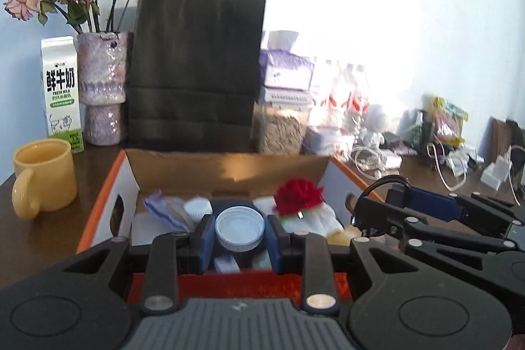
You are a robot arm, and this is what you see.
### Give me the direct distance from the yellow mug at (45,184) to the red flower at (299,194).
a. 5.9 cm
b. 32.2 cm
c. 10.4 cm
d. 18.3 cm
b.

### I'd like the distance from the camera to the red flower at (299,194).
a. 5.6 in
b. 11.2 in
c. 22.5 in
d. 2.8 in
b.

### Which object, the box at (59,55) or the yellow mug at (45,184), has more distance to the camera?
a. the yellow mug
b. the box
b.

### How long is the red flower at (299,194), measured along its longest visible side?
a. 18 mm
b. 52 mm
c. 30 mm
b.

